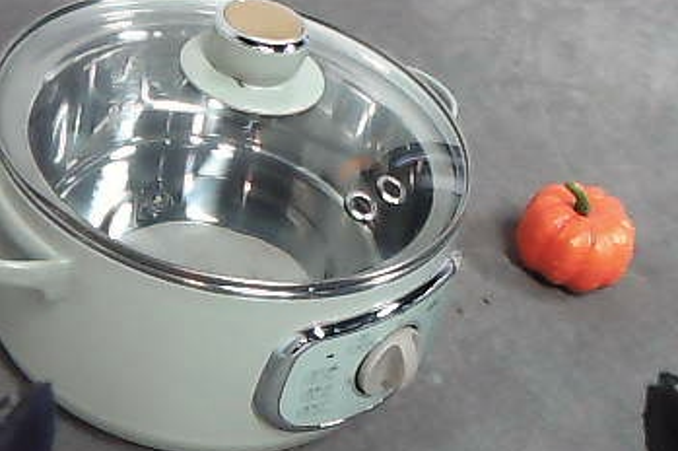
The orange pumpkin at (576, 228) is approximately 7.9 cm in width.
Relative to the camera, the orange pumpkin at (576, 228) sits at a depth of 60.0 cm.
The scene depth at the lid at (220, 140) is 53.7 cm.
